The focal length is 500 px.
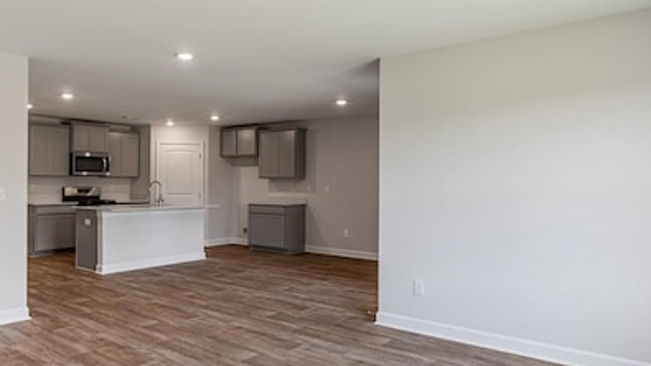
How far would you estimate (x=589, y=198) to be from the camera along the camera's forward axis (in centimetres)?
373

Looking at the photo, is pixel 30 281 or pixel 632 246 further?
pixel 30 281

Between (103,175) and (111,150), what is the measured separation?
19.2 inches

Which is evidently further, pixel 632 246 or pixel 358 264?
pixel 358 264

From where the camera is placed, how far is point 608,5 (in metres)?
3.45

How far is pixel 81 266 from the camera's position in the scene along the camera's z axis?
6701mm

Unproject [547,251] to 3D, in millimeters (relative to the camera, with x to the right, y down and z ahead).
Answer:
(1561, 490, 3866)

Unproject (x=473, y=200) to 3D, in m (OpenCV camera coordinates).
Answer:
(1.14, 0.14, 4.16)

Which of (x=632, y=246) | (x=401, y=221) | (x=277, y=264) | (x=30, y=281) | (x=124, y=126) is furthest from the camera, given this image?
(x=124, y=126)

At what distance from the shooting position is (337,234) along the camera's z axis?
29.5 feet

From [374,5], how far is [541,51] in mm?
1382

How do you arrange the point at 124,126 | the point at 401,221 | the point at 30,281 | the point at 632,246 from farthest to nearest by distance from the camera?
the point at 124,126, the point at 30,281, the point at 401,221, the point at 632,246

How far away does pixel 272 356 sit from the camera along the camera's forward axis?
3.59 metres

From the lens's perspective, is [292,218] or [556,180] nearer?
[556,180]

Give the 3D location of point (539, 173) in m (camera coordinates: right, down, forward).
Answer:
(1.52, -0.07, 3.90)

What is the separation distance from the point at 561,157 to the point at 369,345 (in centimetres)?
195

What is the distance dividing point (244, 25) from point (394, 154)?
5.75 feet

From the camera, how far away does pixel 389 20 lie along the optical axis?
3.58 m

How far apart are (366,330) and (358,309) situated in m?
0.73

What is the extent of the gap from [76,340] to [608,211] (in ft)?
13.0

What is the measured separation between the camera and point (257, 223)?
919 centimetres

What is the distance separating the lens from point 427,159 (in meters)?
4.35

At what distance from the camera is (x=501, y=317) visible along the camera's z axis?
4044 mm
